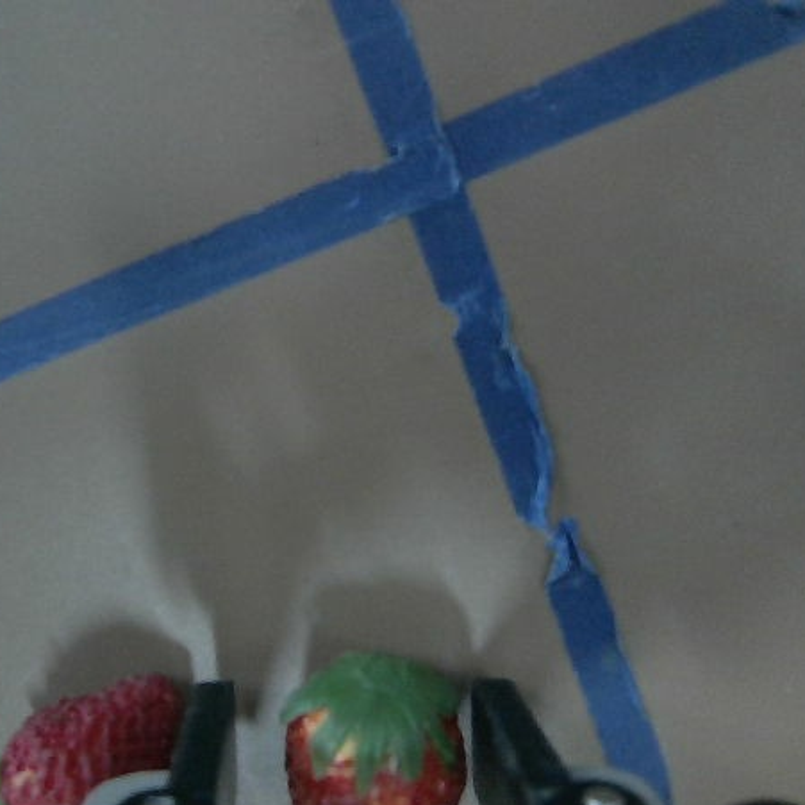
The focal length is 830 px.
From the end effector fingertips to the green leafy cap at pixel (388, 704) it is 1.0 in.
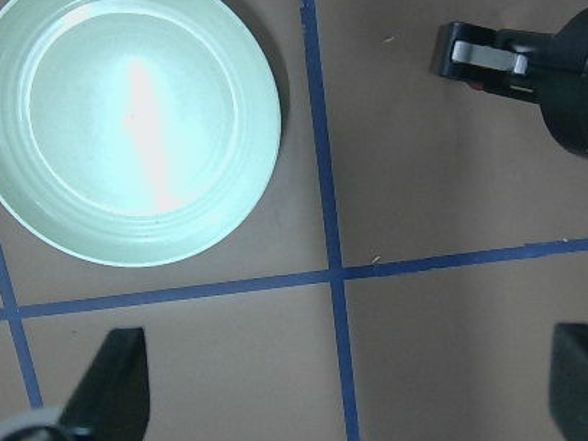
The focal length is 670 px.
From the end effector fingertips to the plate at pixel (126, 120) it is 12.7 in.
